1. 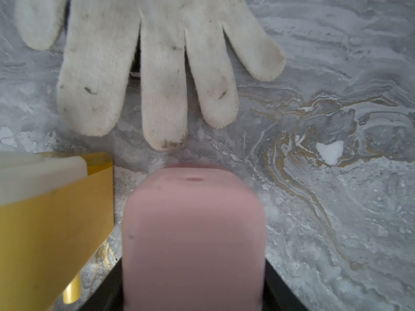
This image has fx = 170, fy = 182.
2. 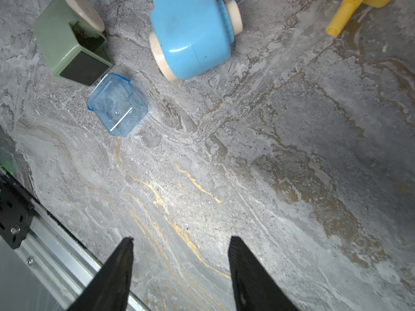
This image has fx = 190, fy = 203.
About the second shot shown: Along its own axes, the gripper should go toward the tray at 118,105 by 9cm to the left and 2cm up.
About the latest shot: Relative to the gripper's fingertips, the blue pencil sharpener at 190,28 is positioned 0cm to the right, 10cm up and 12cm forward.
